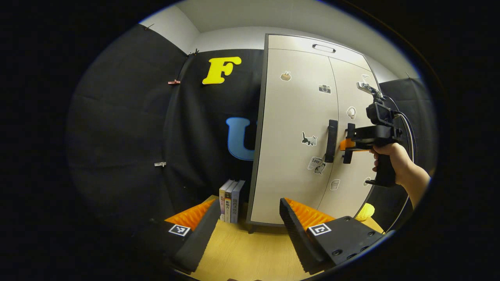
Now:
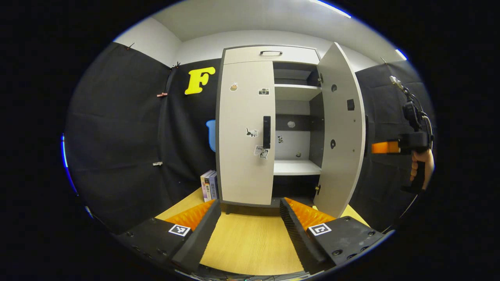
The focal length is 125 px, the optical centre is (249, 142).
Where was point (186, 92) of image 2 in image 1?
[204, 81]
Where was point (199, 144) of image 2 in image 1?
[214, 145]
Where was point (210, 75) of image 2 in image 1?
[235, 65]
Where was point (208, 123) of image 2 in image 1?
[228, 120]
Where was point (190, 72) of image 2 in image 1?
[211, 60]
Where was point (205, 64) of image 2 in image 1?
[229, 54]
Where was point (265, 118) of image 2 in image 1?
[330, 121]
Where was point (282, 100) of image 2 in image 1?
hidden
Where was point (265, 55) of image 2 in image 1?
[319, 49]
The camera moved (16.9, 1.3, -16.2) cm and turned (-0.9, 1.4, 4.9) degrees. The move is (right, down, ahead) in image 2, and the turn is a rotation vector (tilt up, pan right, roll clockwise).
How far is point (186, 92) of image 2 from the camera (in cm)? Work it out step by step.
Same point in image 1: (204, 81)
Lens distortion: too large to triangulate
Depth ≈ 95.9 cm
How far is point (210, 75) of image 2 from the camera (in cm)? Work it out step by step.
Same point in image 1: (235, 65)
Lens distortion: too large to triangulate
Depth ≈ 93.7 cm
